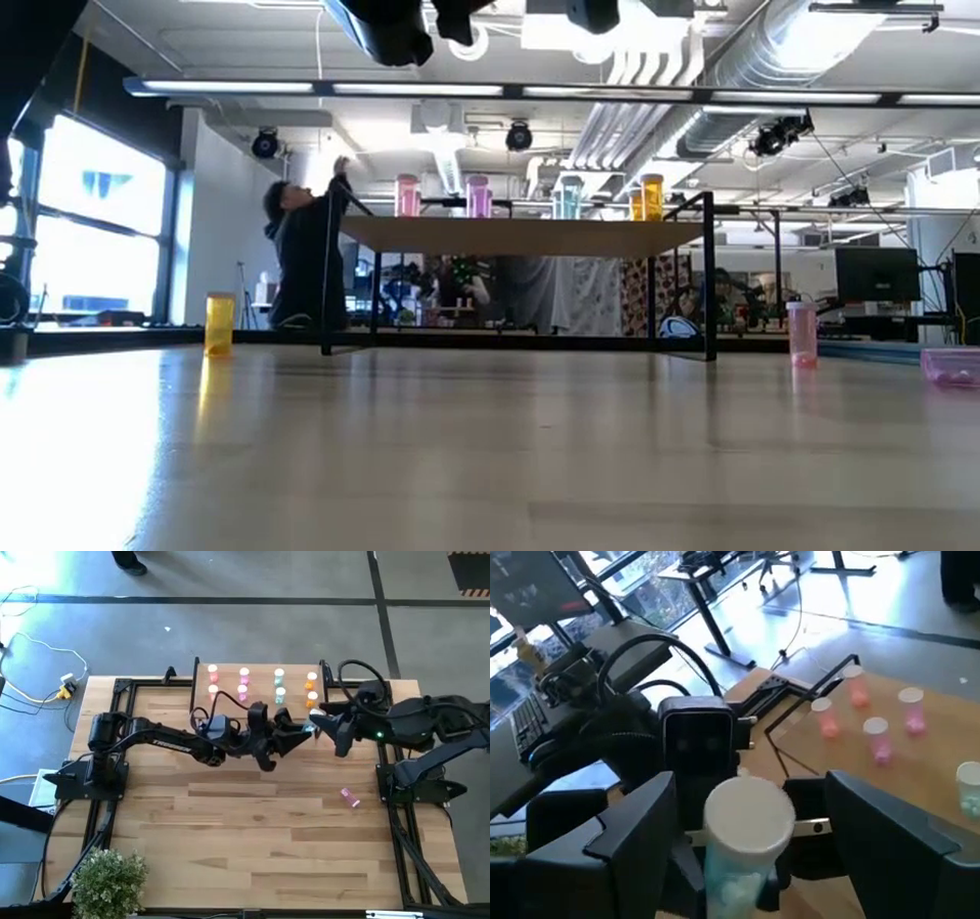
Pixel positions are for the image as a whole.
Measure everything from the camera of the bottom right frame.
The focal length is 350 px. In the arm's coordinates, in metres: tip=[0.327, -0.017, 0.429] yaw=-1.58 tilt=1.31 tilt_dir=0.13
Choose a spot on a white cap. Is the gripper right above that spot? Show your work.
White cap: pixel (748, 813)
Where the gripper would land: (756, 784)
Offset right in the image ≈ -0.002 m
Offset up in the image ≈ -0.013 m
Image right, in the arm's axes = (cos(yaw), sin(yaw)) = (cos(-1.58), sin(-1.58)) = (-0.009, -1.000)
Image up, in the arm's axes = (-sin(yaw), cos(yaw)) = (1.000, -0.009)
Move = offset right × image right + offset up × image up = -0.002 × (-0.009, -1.000) + (-0.013) × (1.000, -0.009) = (-0.013, 0.002) m
Target = tip + move = (0.327, -0.017) + (-0.013, 0.002) = (0.314, -0.015) m
Length of the move = √((-0.013)² + 0.002²) = 0.013 m
Lined up (within 0.02 m)? 0.013 < 0.02, so yes
